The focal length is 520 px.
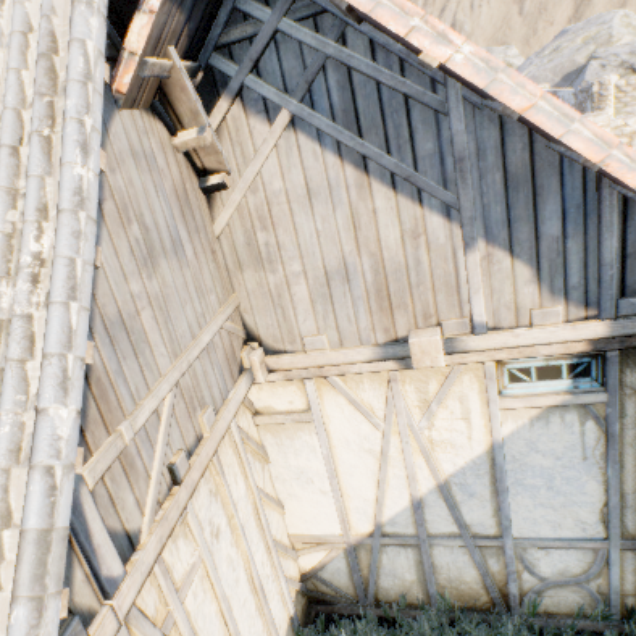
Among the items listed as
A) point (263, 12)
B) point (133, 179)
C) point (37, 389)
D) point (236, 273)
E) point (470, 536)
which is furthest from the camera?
point (470, 536)

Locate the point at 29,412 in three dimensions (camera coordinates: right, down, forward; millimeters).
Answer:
(-1064, 348, 1781)

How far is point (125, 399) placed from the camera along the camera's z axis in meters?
2.52

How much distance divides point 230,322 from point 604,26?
121 ft

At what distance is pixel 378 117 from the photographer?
343 cm

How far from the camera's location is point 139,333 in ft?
8.94

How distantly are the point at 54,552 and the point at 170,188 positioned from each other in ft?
7.73

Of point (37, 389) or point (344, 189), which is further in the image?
point (344, 189)

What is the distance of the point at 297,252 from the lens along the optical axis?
12.8ft

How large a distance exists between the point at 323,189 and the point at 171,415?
1.88 metres

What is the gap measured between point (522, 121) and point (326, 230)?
4.50 ft

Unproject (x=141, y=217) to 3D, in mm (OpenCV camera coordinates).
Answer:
(-1032, -584, 2897)

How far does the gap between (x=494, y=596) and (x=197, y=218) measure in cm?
435

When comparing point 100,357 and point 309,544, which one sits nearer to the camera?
point 100,357

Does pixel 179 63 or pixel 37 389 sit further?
pixel 179 63

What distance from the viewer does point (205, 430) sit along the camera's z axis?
3272mm

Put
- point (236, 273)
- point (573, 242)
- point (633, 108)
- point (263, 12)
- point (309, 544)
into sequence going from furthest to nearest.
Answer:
point (633, 108), point (309, 544), point (236, 273), point (573, 242), point (263, 12)

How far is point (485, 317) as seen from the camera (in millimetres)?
3824

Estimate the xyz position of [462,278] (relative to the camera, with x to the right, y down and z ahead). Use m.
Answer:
(0.98, -0.27, 3.75)

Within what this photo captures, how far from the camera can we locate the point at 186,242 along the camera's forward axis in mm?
3414

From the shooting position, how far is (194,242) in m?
3.54

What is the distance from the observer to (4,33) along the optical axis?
7.88ft

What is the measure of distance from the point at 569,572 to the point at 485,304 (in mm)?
2704
